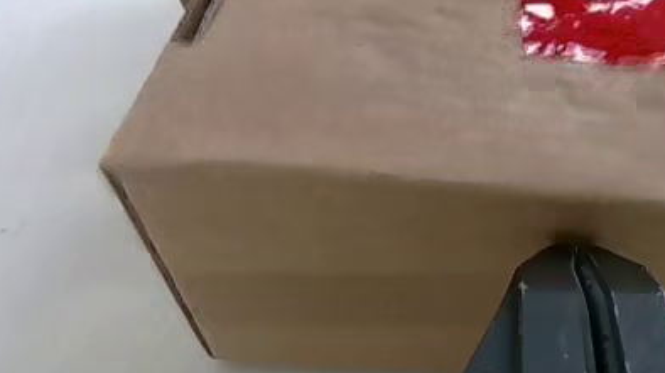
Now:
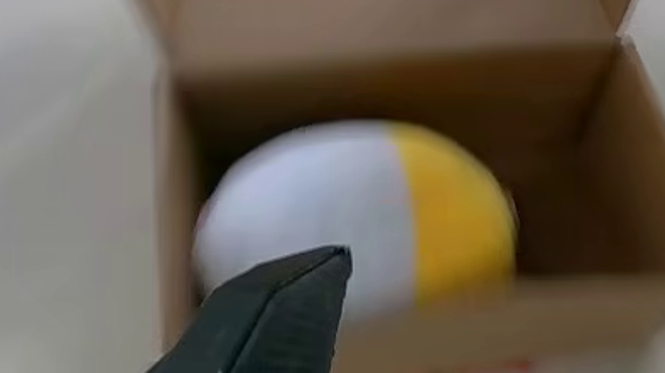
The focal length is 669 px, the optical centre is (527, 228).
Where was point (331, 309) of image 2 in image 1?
on the gripper
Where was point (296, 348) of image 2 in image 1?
on the gripper
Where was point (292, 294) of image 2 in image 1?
on the gripper
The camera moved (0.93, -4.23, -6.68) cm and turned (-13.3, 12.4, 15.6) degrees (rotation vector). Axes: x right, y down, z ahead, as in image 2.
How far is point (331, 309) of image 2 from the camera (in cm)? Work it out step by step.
Match in image 1: it moves with the camera, so can't triangulate
Depth by eye ≈ 9.5 cm
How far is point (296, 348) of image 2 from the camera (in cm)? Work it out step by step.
Match in image 1: it moves with the camera, so can't triangulate
Depth by eye ≈ 7.9 cm
